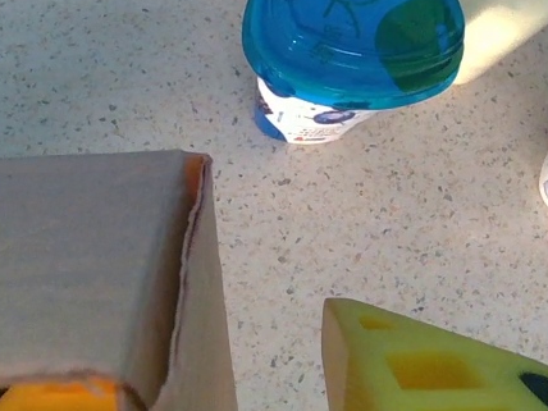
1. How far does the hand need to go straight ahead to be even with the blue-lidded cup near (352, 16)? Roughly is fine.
14 cm
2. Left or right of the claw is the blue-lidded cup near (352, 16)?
right
